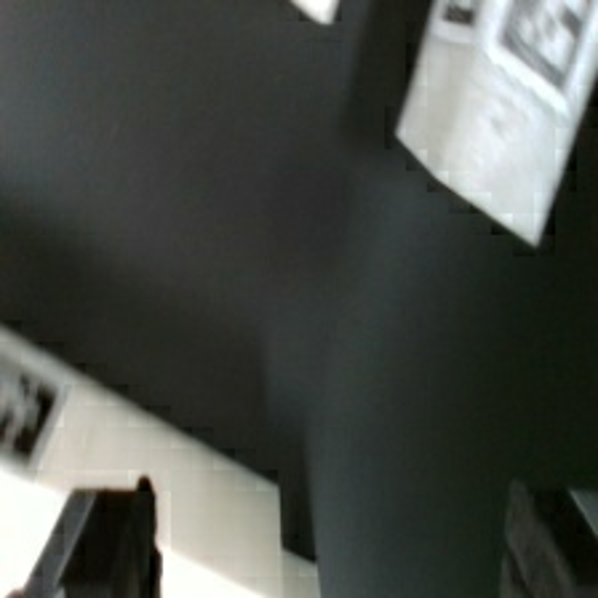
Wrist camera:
Camera distance of pixel x=257, y=364? Answer in cm. Answer in JSON.
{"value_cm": 14.7}
Camera distance of pixel x=569, y=238? Answer in cm. Answer in JSON.
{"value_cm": 14.9}
Camera distance of pixel x=500, y=383? Answer in cm. Answer in JSON.
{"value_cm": 15.9}
